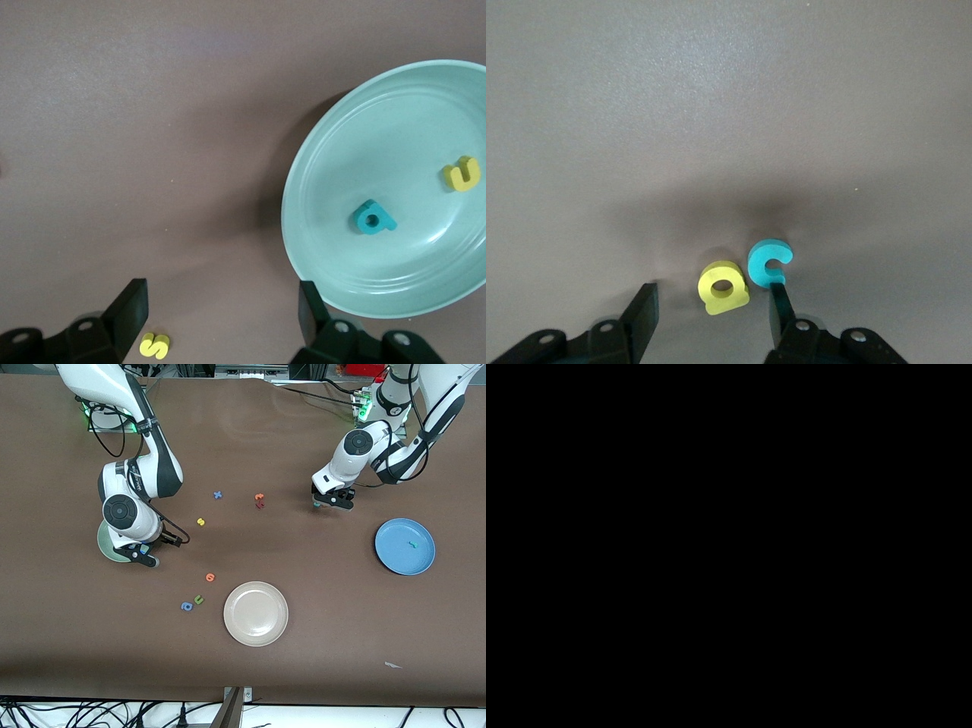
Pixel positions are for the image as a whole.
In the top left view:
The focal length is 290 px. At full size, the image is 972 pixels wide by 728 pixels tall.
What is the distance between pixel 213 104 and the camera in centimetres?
20.5

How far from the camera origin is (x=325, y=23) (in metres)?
0.19

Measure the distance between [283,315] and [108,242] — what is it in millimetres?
164

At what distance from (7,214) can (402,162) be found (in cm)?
30.0

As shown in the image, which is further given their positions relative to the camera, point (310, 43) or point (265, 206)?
point (265, 206)

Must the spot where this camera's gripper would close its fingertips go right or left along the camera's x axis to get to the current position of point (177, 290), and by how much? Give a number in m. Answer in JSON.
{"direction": "left", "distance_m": 0.046}

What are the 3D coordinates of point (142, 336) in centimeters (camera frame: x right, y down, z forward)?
(-9.2, 13.7, 26.0)

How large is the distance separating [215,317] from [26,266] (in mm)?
159

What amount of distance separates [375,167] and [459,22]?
0.366 ft

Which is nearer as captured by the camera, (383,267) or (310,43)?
(310,43)

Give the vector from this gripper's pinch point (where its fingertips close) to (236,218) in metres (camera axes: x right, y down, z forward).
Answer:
(0.004, -0.032, 0.068)

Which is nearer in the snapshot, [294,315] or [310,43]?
[310,43]

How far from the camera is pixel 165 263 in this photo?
0.785 feet

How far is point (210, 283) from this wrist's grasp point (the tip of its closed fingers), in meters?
0.09

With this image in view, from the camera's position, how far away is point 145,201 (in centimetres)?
22.2

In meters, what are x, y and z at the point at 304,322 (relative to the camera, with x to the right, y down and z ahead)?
(0.027, 0.064, 0.133)

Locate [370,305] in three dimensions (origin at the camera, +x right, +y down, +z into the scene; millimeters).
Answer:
(105, 102, 244)

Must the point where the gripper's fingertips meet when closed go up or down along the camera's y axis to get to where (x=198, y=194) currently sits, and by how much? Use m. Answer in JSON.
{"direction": "up", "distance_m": 0.051}

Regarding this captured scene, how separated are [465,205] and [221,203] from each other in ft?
0.65

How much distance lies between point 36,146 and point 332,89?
21.2 cm

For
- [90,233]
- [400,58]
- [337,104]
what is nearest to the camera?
[337,104]

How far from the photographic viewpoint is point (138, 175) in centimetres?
21.6

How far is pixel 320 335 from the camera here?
0.339ft

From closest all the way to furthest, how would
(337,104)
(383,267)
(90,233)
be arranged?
(337,104) < (90,233) < (383,267)

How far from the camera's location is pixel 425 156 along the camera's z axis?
0.22 metres

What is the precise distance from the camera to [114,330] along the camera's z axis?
0.11 meters

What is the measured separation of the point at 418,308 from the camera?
0.24m
